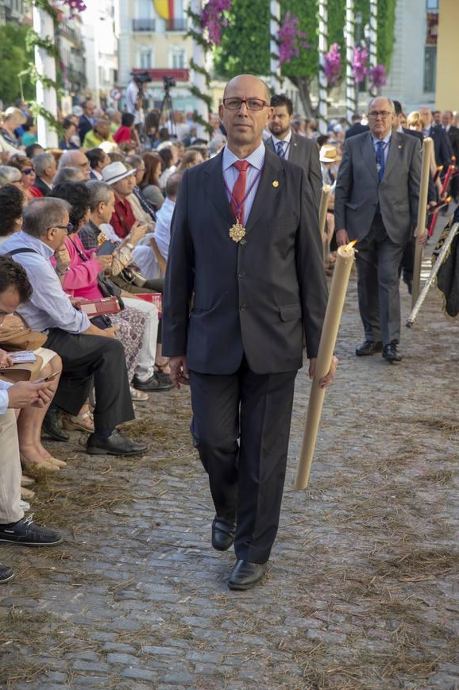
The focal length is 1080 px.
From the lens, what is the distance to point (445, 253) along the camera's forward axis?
9.23 meters

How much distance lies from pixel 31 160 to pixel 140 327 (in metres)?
3.83

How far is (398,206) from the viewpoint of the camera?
9.33 metres

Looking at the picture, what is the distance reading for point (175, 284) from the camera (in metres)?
4.81

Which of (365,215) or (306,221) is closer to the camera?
(306,221)

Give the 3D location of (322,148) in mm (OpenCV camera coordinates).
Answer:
(1021, -2147, 11820)

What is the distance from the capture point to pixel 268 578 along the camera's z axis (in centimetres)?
493

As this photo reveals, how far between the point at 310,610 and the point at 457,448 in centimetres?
269

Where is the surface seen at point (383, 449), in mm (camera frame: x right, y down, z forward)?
(991, 671, 6960)

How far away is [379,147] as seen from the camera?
930 centimetres

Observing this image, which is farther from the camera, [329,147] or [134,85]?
[134,85]

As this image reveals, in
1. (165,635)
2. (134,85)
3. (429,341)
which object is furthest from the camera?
(134,85)

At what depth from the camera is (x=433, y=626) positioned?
4.44 meters

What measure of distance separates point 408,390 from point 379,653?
448cm

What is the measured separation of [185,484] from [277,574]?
4.54 feet

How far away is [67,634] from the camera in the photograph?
4.37 m

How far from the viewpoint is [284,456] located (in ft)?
15.9

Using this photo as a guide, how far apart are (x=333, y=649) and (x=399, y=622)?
0.37 m

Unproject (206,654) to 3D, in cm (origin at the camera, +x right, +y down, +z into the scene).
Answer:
(-9, 120, 420)

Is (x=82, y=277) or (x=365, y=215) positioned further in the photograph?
(x=365, y=215)

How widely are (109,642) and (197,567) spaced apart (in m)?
0.85

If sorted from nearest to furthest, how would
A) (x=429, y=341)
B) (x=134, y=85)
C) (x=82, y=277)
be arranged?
(x=82, y=277), (x=429, y=341), (x=134, y=85)

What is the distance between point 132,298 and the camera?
8415 mm
